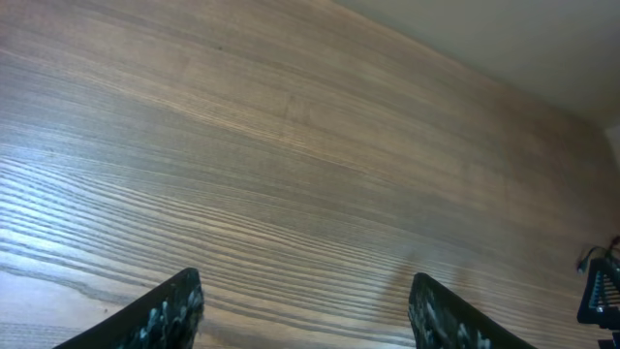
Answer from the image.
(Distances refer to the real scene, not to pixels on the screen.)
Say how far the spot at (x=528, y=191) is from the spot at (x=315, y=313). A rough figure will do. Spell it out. five hundred fifty millimetres
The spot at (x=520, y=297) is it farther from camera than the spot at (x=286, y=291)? yes
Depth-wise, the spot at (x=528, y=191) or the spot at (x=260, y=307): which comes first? the spot at (x=260, y=307)
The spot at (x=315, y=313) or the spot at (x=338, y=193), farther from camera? the spot at (x=338, y=193)
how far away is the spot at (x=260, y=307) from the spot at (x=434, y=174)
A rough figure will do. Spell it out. three hundred eighty-four millimetres
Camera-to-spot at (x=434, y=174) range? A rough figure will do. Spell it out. five hundred seventy-four millimetres
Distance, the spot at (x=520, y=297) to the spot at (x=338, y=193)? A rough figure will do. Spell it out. three hundred seventy-six millimetres
